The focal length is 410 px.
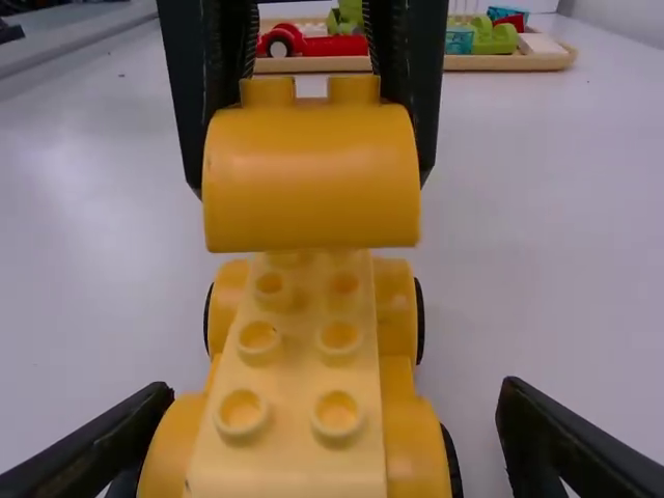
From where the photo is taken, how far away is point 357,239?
0.064 m

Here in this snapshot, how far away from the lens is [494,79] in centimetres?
37.3

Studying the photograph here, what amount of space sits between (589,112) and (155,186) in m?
0.304

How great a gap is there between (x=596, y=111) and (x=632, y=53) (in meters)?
0.226

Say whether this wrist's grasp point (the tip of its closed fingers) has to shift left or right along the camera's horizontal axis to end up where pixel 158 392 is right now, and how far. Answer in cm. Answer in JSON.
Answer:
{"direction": "left", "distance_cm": 3.9}

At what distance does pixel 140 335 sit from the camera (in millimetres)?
138

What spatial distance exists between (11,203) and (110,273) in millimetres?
98

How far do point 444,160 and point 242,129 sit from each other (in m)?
0.194

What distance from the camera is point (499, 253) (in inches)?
6.61

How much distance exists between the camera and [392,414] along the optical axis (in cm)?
7.3

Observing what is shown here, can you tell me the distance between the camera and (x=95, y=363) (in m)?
0.129

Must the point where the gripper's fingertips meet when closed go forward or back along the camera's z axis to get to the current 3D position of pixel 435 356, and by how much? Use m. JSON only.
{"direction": "forward", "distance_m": 0.032}

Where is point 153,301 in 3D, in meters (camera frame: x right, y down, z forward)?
(-0.067, 0.018, 0.151)

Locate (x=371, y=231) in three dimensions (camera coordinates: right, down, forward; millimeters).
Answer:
(6, -3, 63)

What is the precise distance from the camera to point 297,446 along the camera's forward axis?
62 millimetres

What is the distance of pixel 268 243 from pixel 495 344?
0.096 meters

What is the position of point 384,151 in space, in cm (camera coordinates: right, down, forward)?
(0.8, -1.6, 6.3)

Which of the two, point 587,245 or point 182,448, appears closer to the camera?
point 182,448

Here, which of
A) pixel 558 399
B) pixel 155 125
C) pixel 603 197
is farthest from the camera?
pixel 155 125

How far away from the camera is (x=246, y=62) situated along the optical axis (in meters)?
0.099

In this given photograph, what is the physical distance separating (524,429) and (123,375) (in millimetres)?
112

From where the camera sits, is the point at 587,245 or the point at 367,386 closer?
the point at 367,386

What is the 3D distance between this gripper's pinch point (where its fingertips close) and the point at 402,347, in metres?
0.021

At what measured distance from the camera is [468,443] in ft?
0.344

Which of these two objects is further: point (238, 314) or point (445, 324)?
point (445, 324)

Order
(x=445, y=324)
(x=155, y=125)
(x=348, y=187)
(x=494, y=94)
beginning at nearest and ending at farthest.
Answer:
(x=348, y=187)
(x=445, y=324)
(x=155, y=125)
(x=494, y=94)

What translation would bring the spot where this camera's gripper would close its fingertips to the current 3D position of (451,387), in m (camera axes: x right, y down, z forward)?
(0.034, 0.004, 0.024)
